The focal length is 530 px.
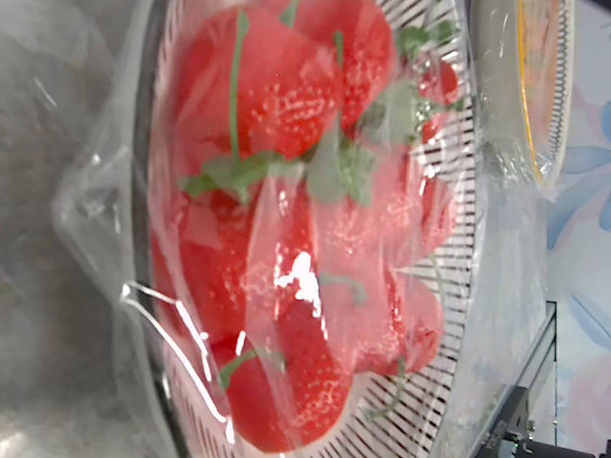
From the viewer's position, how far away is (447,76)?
9.37 inches

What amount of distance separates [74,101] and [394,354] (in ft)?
0.43

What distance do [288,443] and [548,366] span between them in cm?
63.2

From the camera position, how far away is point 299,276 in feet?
0.45

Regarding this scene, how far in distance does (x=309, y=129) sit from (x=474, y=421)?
1.169 ft

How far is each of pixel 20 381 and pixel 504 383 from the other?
47.6cm

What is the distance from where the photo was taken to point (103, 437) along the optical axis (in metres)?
0.12

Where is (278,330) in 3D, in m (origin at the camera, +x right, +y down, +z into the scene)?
(-0.008, 0.024, 0.134)

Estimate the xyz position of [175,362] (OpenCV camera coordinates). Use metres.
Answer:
(-0.028, 0.027, 0.108)

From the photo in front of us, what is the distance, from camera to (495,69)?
369 millimetres

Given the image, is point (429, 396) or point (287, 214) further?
point (429, 396)

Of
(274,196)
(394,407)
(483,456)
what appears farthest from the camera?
(483,456)

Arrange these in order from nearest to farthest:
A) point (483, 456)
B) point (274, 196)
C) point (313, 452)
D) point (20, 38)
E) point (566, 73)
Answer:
point (20, 38) < point (274, 196) < point (313, 452) < point (483, 456) < point (566, 73)

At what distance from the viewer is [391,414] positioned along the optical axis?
0.690 ft

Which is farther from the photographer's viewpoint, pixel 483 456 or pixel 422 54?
pixel 483 456

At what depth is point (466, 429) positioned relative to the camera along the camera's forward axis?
16.14 inches

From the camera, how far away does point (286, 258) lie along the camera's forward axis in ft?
0.44

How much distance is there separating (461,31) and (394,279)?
0.12 m

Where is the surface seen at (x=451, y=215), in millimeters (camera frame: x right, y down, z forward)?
(57, -4, 244)

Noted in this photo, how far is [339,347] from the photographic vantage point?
0.510 feet

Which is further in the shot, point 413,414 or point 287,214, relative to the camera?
point 413,414

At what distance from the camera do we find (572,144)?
2.317ft

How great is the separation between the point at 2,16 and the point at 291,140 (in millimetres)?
69
